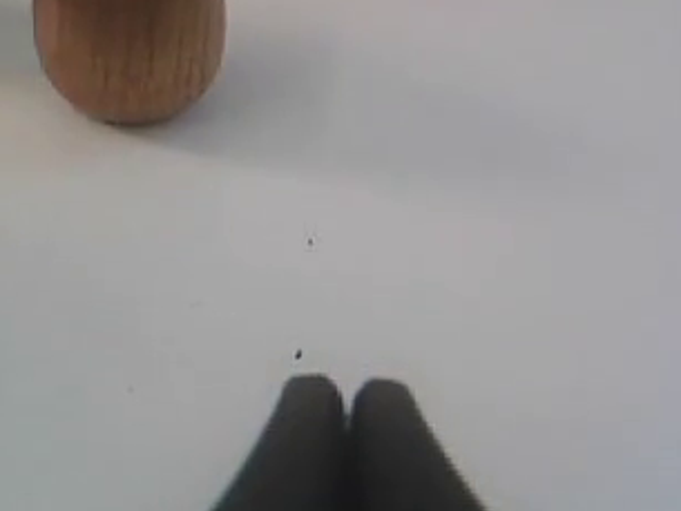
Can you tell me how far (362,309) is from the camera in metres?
0.37

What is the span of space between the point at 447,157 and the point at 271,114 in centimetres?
7.7

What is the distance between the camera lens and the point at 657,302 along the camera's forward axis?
385 mm

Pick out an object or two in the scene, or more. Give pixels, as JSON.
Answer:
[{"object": "wooden cup", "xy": [130, 5]}]

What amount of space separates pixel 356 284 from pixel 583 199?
109 mm

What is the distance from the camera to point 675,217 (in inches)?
16.81

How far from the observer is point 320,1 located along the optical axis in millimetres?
553

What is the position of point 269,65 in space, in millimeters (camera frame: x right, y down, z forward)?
(-33, -87, 497)

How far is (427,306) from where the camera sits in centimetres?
37.3

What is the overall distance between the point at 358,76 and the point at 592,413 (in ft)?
0.70

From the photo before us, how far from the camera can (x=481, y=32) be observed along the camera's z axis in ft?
1.77

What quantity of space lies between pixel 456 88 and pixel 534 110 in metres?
0.04

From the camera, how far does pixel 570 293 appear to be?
385 millimetres

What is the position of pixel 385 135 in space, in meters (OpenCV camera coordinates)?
(0.019, -0.051, 0.459)

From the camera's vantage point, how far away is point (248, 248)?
390mm
